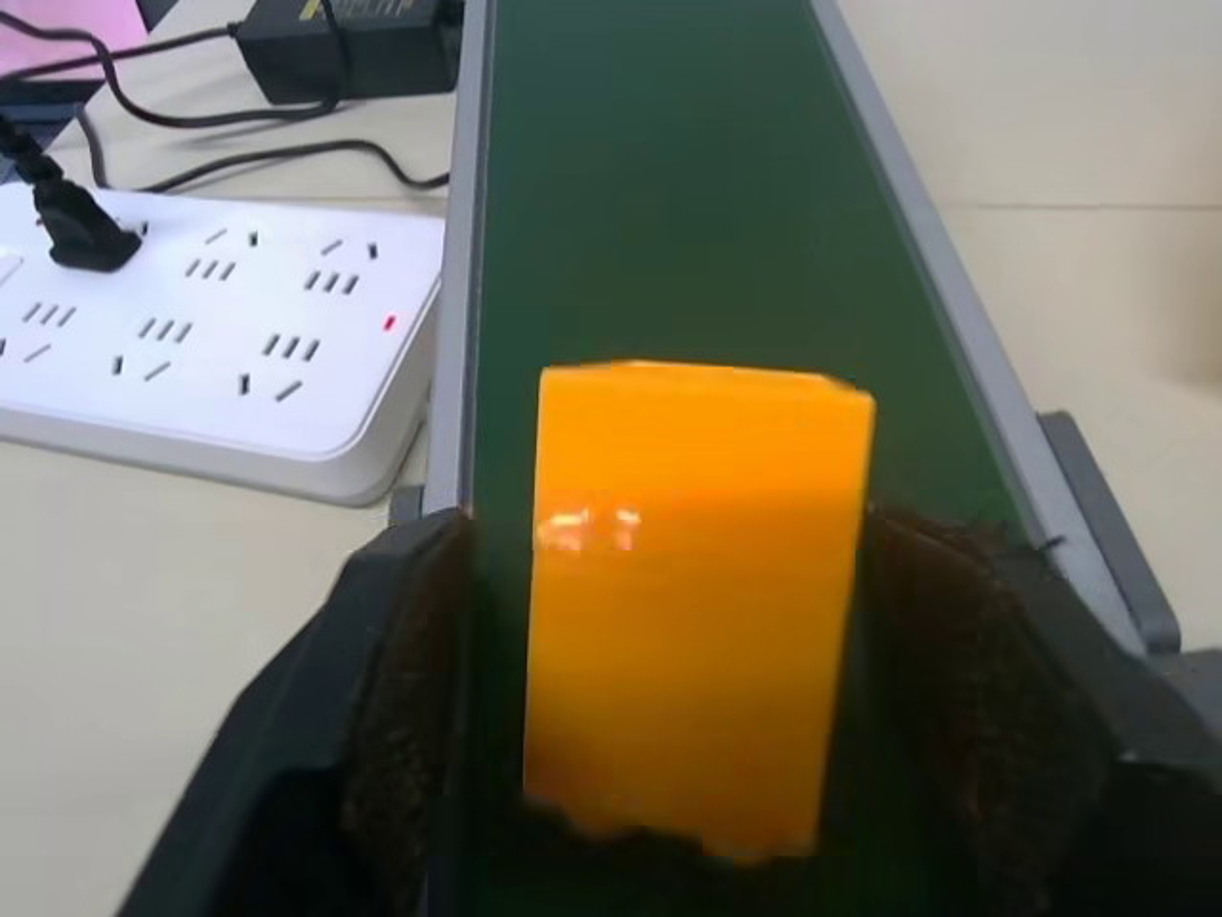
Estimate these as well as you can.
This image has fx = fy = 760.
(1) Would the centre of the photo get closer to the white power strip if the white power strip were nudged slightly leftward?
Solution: No.
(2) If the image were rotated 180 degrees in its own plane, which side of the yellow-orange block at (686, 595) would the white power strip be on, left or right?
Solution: Right.
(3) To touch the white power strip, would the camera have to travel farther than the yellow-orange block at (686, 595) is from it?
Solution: Yes.
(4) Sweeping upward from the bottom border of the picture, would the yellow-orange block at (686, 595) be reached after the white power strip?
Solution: No.
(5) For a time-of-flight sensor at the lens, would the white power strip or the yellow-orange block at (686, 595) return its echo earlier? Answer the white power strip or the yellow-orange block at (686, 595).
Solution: The yellow-orange block.
